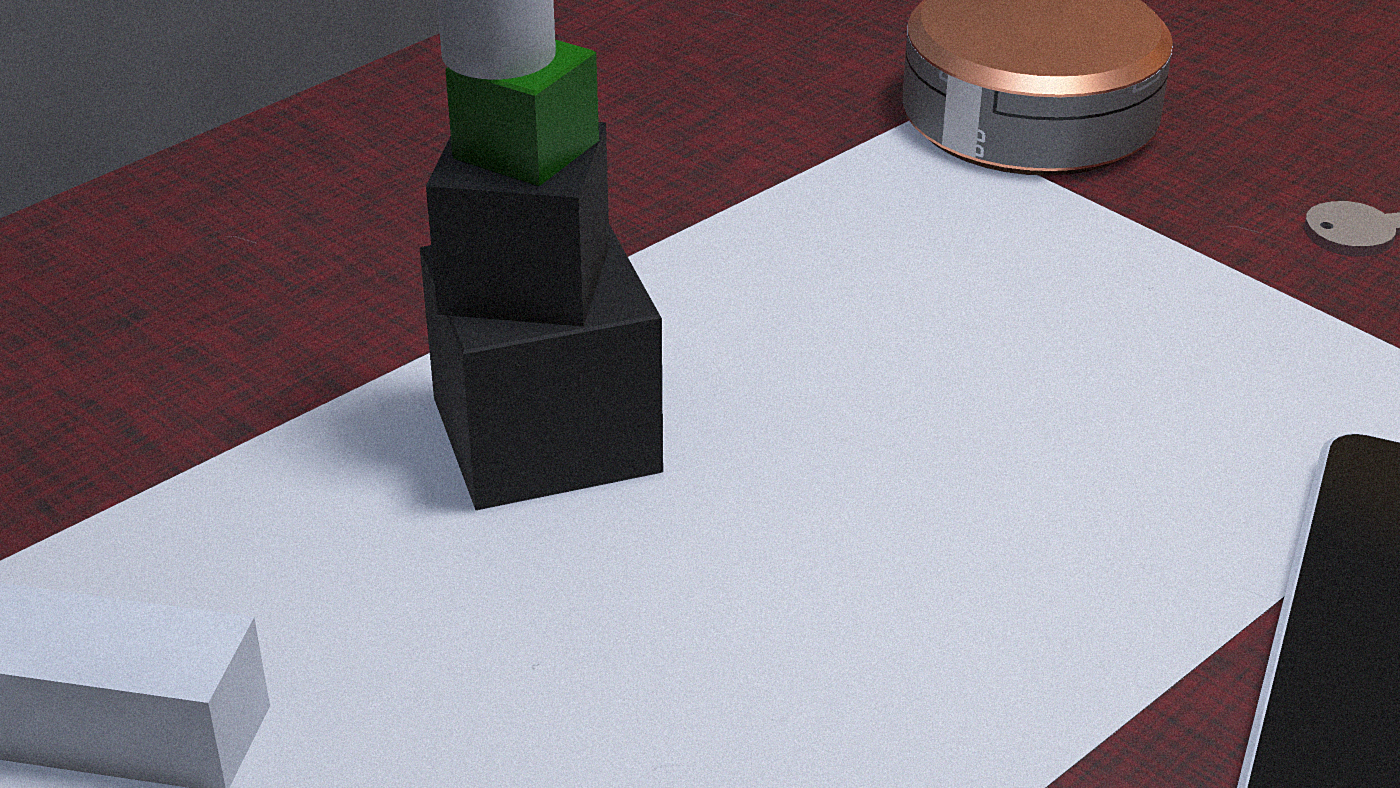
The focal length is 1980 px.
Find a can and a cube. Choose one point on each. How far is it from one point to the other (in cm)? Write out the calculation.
Can: at (1036, 81), depth ≈ 60.9 cm
Cube: at (526, 117), depth ≈ 44.7 cm
Offset across the image ≈ 14.6 cm
Depth offset = 60.9 - 44.7 = 16.2 cm
Distance = √(offset across the image² + depth offset²) = √(14.6² + 16.2²) = 21.8 cm
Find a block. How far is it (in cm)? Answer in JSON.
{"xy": [551, 392], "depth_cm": 48.1}
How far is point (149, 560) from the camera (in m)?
0.48
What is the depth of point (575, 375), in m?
0.48
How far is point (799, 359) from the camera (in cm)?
54.9
